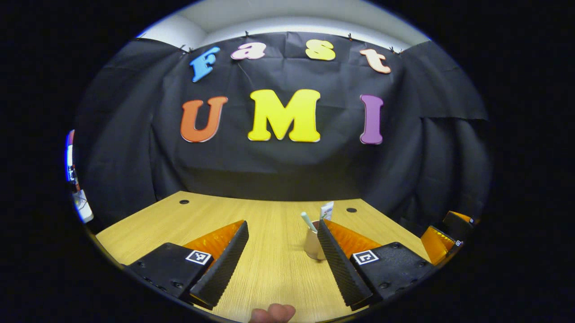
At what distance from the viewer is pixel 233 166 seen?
63.6cm

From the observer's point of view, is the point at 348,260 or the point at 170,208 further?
the point at 170,208

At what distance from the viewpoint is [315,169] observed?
638mm

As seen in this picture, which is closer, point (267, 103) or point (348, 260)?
point (348, 260)

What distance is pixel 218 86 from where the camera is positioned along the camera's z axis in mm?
561

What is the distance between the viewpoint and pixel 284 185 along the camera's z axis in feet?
2.146

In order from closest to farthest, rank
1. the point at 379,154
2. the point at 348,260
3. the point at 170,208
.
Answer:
the point at 348,260 → the point at 170,208 → the point at 379,154

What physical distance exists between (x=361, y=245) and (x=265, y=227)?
1.483 ft

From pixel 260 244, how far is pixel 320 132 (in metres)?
0.546

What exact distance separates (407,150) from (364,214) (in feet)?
1.487

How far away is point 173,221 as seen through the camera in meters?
0.385

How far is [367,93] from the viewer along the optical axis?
0.536 m

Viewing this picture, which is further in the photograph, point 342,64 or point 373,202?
point 373,202

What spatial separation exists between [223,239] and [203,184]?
0.677 metres

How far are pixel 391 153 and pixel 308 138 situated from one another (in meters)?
0.435

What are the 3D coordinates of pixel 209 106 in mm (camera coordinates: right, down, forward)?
(-380, -329, 578)

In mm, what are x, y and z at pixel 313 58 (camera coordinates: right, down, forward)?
(124, -562, 484)

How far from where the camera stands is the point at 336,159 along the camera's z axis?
62.8 cm

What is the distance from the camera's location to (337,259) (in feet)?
0.258

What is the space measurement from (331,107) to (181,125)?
761 millimetres

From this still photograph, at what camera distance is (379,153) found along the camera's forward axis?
618 millimetres

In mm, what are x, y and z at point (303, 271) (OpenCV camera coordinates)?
(45, 330, 287)

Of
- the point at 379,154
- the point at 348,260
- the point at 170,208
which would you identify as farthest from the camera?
the point at 379,154
